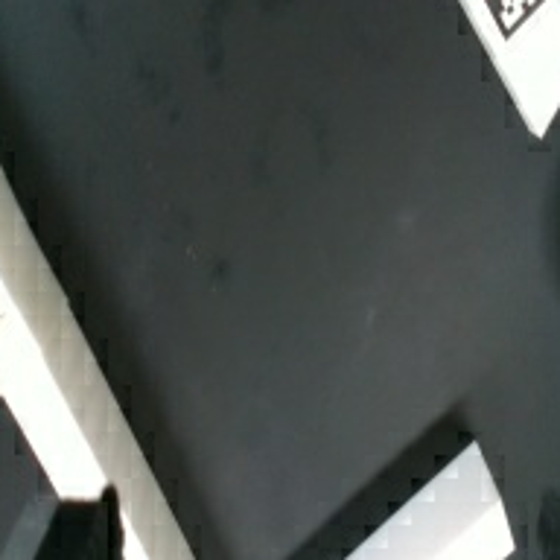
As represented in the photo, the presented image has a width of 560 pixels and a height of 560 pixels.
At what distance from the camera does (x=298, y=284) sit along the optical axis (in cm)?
22.7

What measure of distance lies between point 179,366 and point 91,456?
45 millimetres

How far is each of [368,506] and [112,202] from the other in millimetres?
162

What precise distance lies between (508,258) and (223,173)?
0.145 m

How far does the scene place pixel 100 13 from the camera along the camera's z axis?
19.7 centimetres

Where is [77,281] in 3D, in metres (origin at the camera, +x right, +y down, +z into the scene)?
(-0.096, 0.000, 0.223)

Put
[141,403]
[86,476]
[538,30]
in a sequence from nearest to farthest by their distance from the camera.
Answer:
[538,30], [86,476], [141,403]

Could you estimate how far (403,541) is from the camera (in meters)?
0.244

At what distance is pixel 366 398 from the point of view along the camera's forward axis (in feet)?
0.797

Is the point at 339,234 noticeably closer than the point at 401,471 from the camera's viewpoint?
Yes

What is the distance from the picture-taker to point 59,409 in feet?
0.679

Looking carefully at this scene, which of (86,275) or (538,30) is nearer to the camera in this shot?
(538,30)

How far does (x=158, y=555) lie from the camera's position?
0.232 meters

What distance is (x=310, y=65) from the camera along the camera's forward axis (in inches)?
8.08

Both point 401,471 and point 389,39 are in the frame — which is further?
point 401,471

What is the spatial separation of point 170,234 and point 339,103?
0.282 feet

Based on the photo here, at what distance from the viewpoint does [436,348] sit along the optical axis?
23.9 centimetres

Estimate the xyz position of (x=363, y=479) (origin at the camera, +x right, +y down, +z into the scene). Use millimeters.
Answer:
(46, 63, 254)

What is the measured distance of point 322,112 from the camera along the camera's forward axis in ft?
0.688

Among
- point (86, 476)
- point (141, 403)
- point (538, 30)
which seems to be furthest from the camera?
point (141, 403)

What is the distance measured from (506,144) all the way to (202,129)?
0.469 ft

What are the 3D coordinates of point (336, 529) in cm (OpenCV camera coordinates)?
(3.2, 8.0, 26.0)
